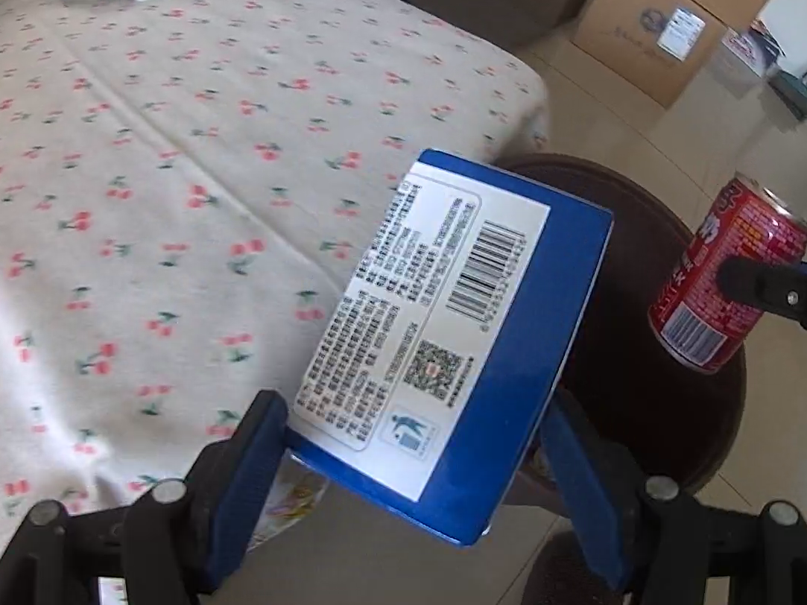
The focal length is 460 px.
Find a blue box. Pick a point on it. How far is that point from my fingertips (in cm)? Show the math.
Where the fingertips would meet: pixel (411, 404), depth ≈ 13.1 cm
Blue box: pixel (454, 337), depth ≈ 10.1 cm
Ahead = object depth - fingertip depth = 10.1 - 13.1 = -3.0 cm
Right of the fingertips ≈ 0.9 cm
Down from the fingertips ≈ -2.3 cm
Straight-line distance = √(ahead² + right² + down²) = √((-3.0)² + 0.9² + (-2.3)²) = 3.9 cm
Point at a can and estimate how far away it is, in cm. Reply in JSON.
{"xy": [696, 281], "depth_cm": 16.9}
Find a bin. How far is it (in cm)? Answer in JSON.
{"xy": [639, 278], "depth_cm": 37.0}
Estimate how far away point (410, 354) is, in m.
0.101
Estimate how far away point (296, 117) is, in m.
0.241
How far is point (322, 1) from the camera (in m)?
0.325
